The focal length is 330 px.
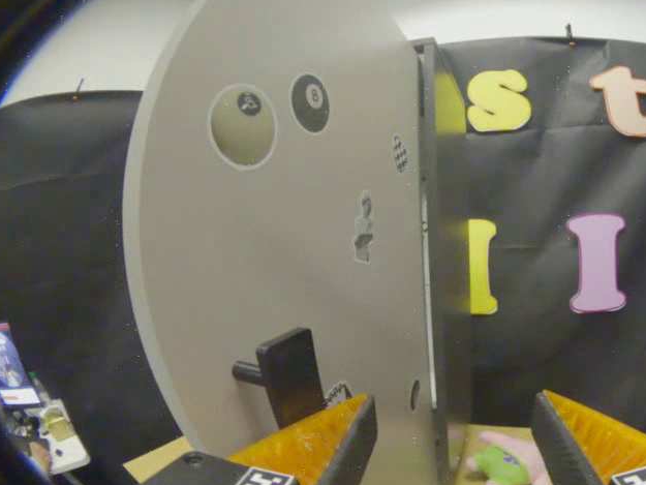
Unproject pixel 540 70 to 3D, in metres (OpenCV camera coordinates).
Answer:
(0.575, -0.627, 0.718)

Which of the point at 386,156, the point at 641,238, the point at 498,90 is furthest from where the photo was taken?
the point at 498,90

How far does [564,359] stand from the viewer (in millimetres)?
684

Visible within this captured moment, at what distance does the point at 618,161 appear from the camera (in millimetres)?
597

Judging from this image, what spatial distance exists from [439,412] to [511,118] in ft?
2.862

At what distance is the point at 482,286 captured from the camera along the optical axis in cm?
83.4

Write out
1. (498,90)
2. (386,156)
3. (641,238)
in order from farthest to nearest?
(498,90)
(641,238)
(386,156)

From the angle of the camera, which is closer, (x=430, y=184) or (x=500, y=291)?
(x=430, y=184)

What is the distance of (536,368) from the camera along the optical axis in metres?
0.734

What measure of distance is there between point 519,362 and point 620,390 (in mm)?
346

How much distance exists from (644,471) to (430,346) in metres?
0.391

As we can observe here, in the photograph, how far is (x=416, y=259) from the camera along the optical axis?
1.287 ft

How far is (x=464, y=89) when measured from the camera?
2.792ft

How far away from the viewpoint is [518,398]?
0.766 metres

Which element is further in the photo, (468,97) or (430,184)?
(468,97)

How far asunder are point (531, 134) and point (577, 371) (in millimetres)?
803

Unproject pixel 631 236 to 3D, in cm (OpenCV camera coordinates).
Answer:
(76.4, -3.8, 57.8)

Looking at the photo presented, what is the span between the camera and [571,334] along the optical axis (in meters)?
0.677

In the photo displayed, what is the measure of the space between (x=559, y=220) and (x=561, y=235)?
4.6 centimetres

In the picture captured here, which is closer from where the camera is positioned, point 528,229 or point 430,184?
point 430,184

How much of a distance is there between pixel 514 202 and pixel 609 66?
620mm

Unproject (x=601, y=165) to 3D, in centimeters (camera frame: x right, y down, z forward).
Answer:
(70.0, -26.2, 63.0)

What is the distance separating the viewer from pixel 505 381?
78.9cm
